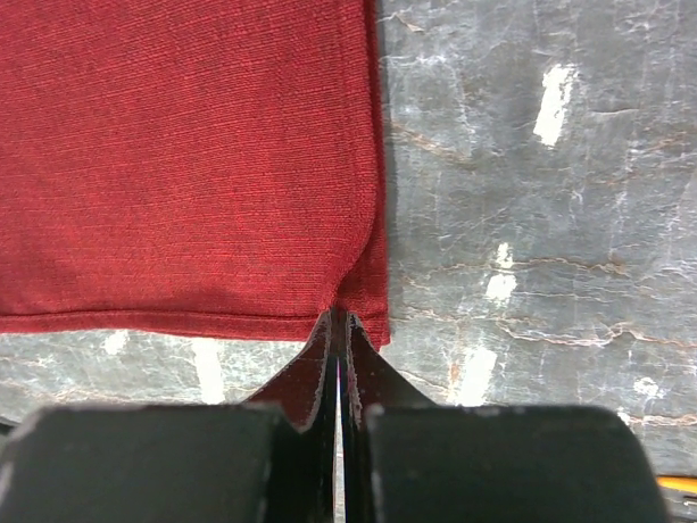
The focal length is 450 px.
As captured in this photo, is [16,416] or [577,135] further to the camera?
[16,416]

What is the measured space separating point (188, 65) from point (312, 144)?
0.162ft

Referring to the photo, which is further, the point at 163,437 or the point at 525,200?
the point at 525,200

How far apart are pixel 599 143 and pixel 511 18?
43mm

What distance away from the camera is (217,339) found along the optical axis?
0.215 meters

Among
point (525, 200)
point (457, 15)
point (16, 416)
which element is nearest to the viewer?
point (457, 15)

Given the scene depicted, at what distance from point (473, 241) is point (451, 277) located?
17 mm

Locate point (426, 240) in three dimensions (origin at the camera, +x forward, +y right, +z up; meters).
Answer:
(0.158, 0.028, 0.007)

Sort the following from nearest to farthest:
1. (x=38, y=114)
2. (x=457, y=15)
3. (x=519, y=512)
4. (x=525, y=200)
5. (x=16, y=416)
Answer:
(x=519, y=512), (x=457, y=15), (x=525, y=200), (x=38, y=114), (x=16, y=416)

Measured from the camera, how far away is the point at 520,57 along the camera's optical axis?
122 mm

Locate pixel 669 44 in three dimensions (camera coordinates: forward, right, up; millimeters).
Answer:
(112, 81, 55)

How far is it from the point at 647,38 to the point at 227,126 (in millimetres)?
126

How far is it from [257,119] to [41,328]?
7.03 inches

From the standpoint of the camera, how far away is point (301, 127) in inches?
5.81

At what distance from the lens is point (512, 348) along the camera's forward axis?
0.560 ft

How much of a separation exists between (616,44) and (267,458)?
0.132m

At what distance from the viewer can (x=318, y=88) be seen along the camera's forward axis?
5.50 inches

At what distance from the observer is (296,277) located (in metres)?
0.178

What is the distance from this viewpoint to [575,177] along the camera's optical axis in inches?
5.26

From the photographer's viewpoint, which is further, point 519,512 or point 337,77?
point 337,77

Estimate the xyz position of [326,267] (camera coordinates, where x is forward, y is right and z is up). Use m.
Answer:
(0.171, -0.008, -0.002)

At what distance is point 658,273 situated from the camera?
0.141 metres

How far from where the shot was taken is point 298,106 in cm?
14.4
